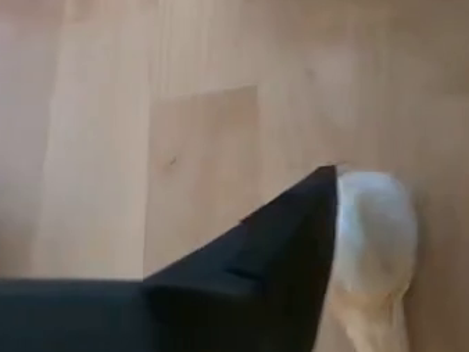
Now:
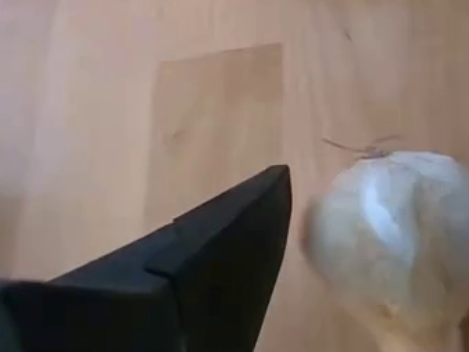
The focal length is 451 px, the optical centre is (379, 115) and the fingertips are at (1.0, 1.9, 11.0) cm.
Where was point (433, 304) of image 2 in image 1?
[378, 284]
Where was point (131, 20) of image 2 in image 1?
[126, 66]
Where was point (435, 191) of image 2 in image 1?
[378, 202]
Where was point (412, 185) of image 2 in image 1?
[362, 196]
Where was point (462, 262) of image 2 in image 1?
[400, 254]
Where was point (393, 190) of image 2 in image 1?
[349, 200]
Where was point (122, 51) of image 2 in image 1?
[119, 94]
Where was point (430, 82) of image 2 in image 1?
[377, 113]
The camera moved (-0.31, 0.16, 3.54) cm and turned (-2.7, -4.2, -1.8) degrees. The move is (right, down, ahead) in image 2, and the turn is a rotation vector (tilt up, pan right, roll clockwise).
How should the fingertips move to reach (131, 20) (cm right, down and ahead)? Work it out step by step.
Match in image 1: (126, 66)
Lens distortion: small
With the camera's turn undone = (126, 66) rotated by (2.7, 4.2, 1.8) degrees = (168, 39)
Disparity in x = 168 - 131 = 37 px
Pixels from centre = 168 - 379 = -211 px
Depth = (focal length * move right - pixels from centre * move ahead) / disparity = (451 * (-0.31) - (-211) * 3.54) / 37 = (-139.81 - (-746.94)) / 37 = 607.13 / 37 = 16.4 cm
Right of the camera = (x - centre x) * depth / focal length = (131 - 379) * 16.4 / 451 = -9.0 cm
Down from the camera = (y - centre y) * depth / focal length = (20 - 115) * 16.4 / 451 = -3.5 cm
From the fingertips = (right, down, depth) - fingertips = (-9.0, -3.5, 16.4) - (1.0, 1.9, 11.0) = (-10.0, -5.4, 5.4) cm
Between the fingers? no
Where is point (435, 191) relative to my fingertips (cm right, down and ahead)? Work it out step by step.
Match in image 1: (378, 202)
Lens distortion: small
With the camera's turn undone = (378, 202) rotated by (2.7, 4.2, 1.8) degrees = (409, 181)
Disparity in x = 409 - 435 = -26 px
Pixels from centre = 409 - 379 = 30 px
Depth = (focal length * move right - pixels from centre * move ahead) / disparity = (451 * (-0.31) - 30 * 3.54) / (-26) = (-139.81 - 106.2) / (-26) = -246.01 / (-26) = 9.5 cm
Right of the camera = (x - centre x) * depth / focal length = (435 - 379) * 9.5 / 451 = 1.2 cm
Down from the camera = (y - centre y) * depth / focal length = (191 - 115) * 9.5 / 451 = 1.6 cm
From the fingertips = (right, down, depth) - fingertips = (1.2, 1.6, 9.5) - (1.0, 1.9, 11.0) = (0.2, -0.3, -1.5) cm
Between the fingers? yes
